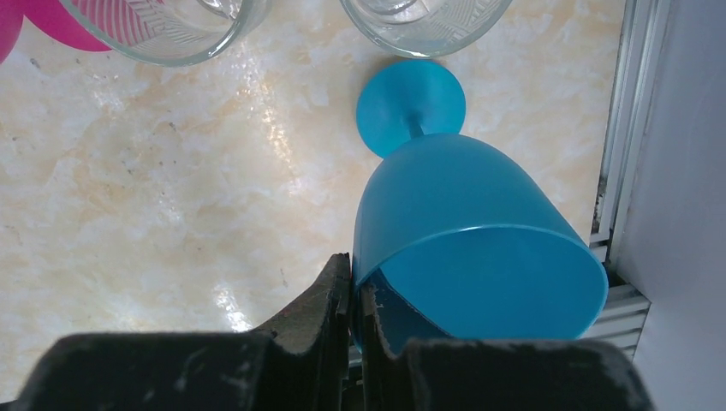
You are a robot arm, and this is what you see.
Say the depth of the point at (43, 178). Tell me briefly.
26.9 centimeters.

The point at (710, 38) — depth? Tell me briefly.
Approximately 26.3 centimeters.

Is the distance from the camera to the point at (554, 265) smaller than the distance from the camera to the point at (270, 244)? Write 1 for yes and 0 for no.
1

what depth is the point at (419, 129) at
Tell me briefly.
Roughly 23.5 centimeters.

